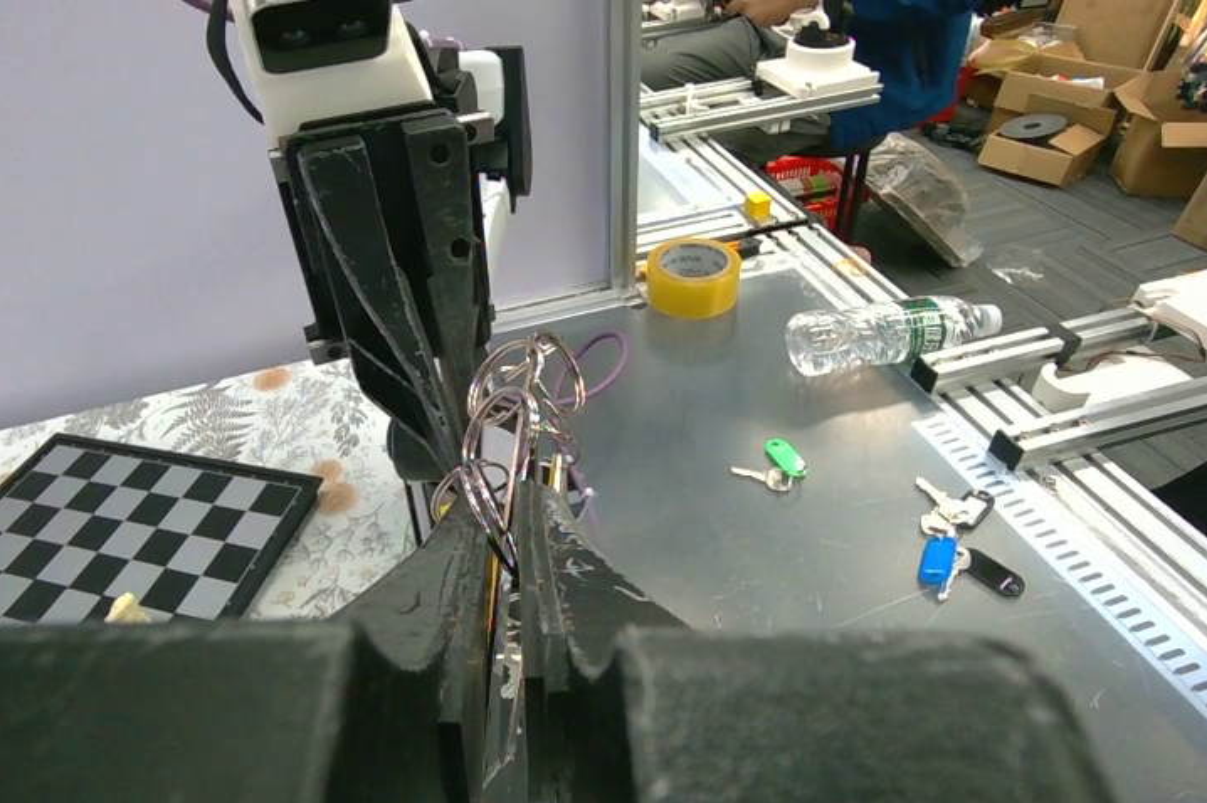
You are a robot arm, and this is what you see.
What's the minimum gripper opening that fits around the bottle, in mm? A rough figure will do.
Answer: 62
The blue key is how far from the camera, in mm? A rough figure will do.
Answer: 557
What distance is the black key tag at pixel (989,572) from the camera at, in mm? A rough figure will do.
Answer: 550
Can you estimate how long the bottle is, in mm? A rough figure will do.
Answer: 222
